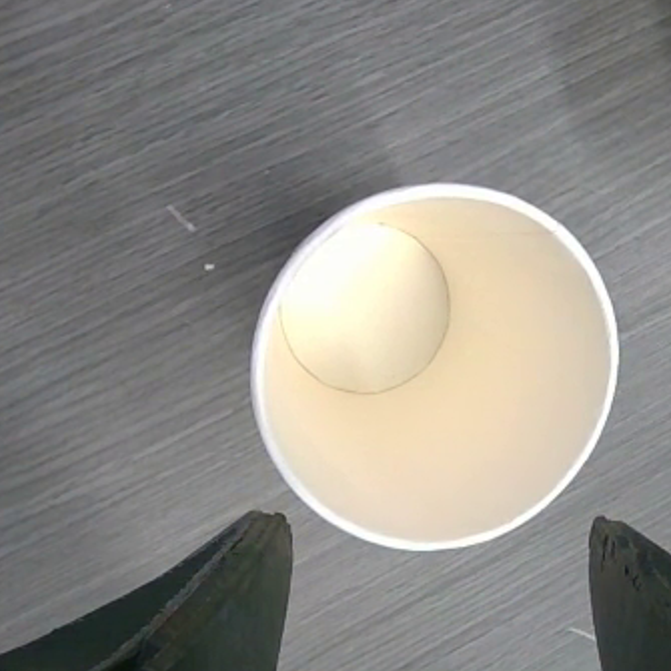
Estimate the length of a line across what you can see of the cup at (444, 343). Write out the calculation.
Actual size ≈ 8.5 cm
Edge pixels: (350, 532), (517, 199)
Size in the image = sqrt((517 - 350)^2 + (532 - 199)^2) = 373 px
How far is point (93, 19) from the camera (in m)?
0.23
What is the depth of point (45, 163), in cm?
24.3
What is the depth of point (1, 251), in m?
0.25
